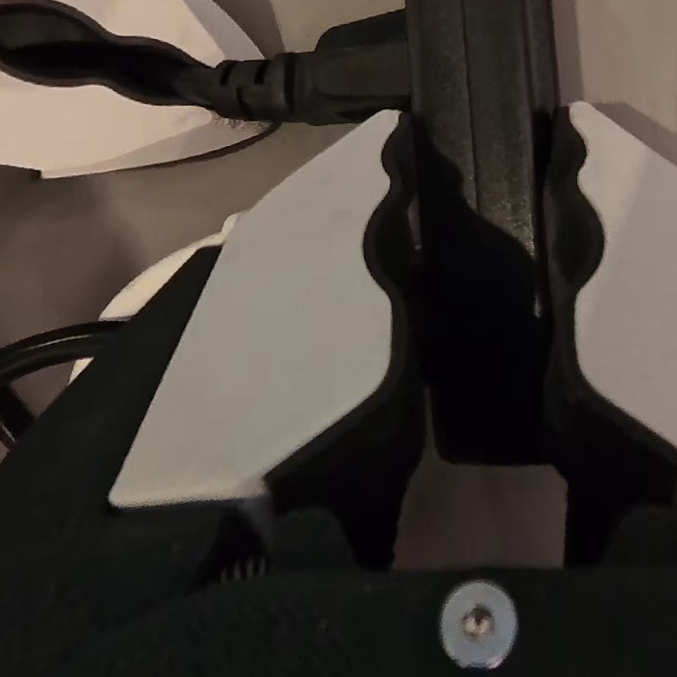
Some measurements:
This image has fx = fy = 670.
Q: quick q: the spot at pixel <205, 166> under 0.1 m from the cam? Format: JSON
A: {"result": false}
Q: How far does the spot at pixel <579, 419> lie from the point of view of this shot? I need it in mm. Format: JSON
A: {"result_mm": 73}
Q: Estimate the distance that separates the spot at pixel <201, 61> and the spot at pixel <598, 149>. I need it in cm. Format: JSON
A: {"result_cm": 11.0}
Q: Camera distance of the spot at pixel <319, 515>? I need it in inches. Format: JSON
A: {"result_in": 2.7}
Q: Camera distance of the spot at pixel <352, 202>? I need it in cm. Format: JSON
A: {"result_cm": 10.3}
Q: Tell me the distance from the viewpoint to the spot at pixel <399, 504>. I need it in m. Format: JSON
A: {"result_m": 0.177}
